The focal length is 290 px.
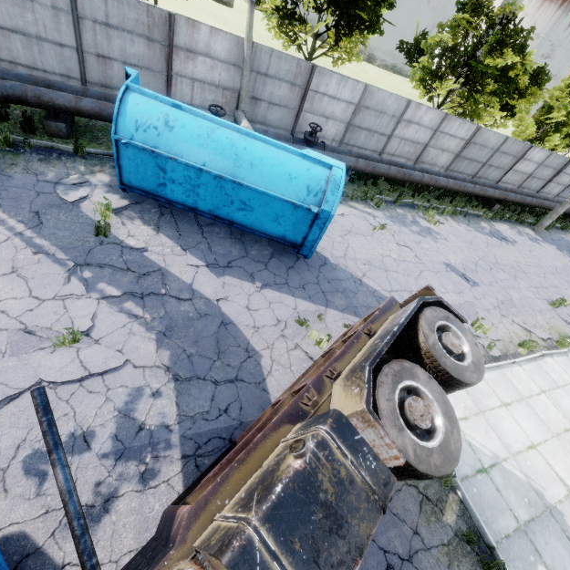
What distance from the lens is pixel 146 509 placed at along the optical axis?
13.4 ft

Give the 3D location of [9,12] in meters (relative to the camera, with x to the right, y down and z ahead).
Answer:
(-8.53, -8.45, 8.98)

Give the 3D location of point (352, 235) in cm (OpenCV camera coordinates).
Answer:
(259, -190, 1126)

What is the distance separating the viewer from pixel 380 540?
188 inches

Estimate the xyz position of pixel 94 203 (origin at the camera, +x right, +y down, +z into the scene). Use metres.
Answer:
(-4.89, -2.08, 7.45)

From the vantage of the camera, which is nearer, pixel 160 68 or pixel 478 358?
pixel 478 358

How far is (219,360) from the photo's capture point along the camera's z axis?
5971 mm

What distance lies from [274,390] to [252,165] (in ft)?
17.2

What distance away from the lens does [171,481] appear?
4.39m

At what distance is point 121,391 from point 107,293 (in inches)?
87.8

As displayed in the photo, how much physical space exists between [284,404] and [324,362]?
104 cm

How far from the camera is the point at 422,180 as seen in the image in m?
15.6

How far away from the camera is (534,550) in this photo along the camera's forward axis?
18.0 ft

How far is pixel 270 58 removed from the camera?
1203 cm

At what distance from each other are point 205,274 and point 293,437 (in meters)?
5.31

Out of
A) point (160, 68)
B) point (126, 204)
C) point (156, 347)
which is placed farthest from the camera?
point (160, 68)

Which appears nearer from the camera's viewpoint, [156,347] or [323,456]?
[323,456]

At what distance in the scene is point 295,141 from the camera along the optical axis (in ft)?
42.2

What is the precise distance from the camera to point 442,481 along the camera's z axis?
577 cm

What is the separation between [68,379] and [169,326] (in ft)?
6.11

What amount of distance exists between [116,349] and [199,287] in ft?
7.37

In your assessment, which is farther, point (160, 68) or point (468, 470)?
point (160, 68)

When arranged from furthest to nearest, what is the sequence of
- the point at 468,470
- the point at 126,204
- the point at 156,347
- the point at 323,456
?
the point at 126,204
the point at 468,470
the point at 156,347
the point at 323,456
